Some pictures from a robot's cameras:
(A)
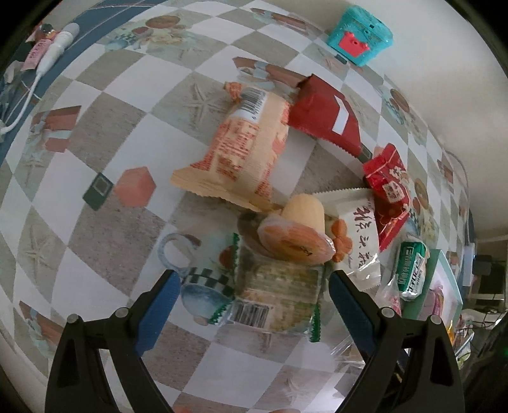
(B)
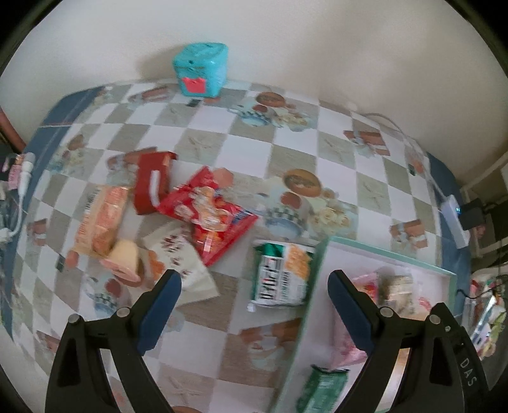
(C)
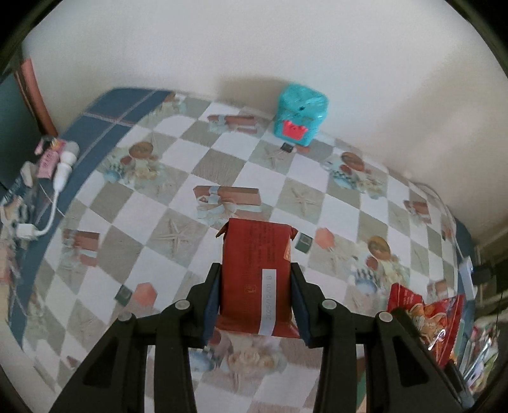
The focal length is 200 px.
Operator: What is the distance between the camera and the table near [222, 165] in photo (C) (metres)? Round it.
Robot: approx. 0.29 metres
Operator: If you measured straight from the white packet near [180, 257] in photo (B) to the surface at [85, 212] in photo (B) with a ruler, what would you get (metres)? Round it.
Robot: approx. 0.13 metres
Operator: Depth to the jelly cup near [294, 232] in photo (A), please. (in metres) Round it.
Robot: approx. 0.11 metres
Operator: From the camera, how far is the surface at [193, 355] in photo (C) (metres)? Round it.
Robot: approx. 0.18 metres
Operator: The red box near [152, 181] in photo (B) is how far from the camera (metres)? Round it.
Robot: approx. 0.20 metres
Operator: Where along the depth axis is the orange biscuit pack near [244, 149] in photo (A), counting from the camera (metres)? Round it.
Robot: approx. 0.10 metres
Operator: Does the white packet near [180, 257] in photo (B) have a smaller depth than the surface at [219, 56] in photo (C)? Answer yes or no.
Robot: yes
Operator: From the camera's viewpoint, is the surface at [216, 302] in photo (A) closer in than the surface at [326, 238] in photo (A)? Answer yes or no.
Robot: no
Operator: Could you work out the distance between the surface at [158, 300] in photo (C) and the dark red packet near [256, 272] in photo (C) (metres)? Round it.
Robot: approx. 0.16 metres
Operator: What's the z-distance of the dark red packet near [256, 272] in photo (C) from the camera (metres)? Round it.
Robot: approx. 0.11 metres
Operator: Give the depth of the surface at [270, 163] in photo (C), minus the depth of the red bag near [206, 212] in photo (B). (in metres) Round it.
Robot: 0.13 metres
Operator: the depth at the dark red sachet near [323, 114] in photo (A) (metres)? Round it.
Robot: approx. 0.12 metres
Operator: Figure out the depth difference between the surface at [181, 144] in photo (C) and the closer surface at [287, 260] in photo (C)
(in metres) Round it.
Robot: approx. 0.19 metres
